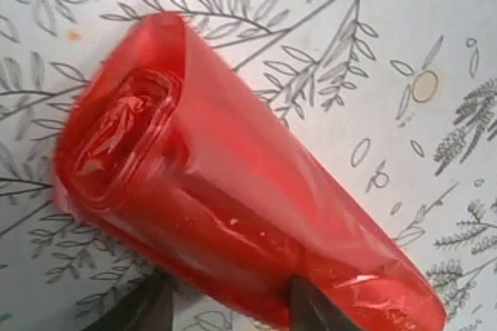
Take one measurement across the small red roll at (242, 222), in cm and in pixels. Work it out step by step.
Actual size ≈ 4.0 cm
Endpoints: (185, 278), (311, 156)
Apparent size = sqrt((311 - 185)^2 + (278 - 156)^2) = 175 px
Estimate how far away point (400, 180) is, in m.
0.178
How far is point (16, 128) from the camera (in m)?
0.116
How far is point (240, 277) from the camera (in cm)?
13.5
